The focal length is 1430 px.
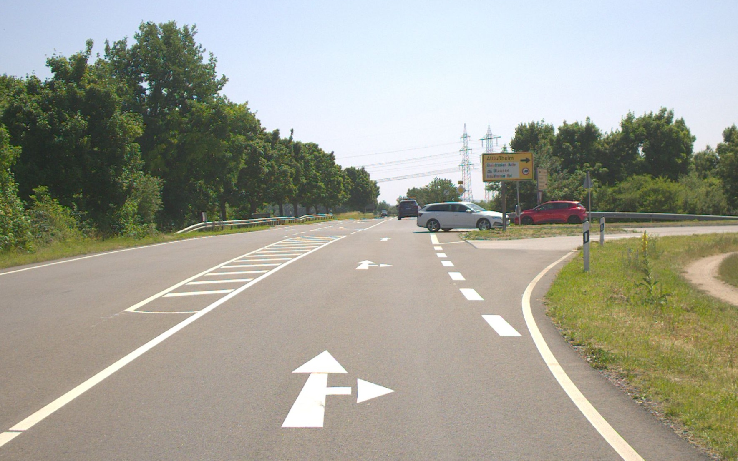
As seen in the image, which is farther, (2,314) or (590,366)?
(2,314)

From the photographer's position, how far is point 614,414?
10.4 meters

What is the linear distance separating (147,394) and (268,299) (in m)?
10.6

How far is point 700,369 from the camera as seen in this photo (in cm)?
1347

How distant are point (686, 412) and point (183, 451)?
384 cm

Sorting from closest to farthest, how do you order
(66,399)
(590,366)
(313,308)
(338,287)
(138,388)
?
(66,399), (138,388), (590,366), (313,308), (338,287)

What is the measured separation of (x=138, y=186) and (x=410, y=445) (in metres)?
56.9

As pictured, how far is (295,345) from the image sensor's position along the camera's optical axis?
14.9 metres

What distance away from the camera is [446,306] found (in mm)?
20656

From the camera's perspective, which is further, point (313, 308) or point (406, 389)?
point (313, 308)

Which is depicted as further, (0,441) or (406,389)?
(406,389)

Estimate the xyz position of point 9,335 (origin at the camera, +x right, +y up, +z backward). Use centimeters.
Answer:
(-397, -115, -1580)

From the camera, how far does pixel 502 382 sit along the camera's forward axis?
39.8 feet

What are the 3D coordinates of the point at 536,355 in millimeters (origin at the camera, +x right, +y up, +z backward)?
(1668, -1241, -14248)

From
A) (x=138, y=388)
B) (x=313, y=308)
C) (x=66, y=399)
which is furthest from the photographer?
(x=313, y=308)

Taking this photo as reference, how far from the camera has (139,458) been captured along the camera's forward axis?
27.8 ft

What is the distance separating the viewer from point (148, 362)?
522 inches

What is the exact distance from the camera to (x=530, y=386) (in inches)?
468

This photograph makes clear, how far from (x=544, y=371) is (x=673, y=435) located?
340cm

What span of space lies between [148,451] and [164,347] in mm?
6066

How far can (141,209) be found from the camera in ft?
225

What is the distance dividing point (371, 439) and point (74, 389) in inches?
132

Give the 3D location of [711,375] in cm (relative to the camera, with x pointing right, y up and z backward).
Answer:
(309, -130, -1292)
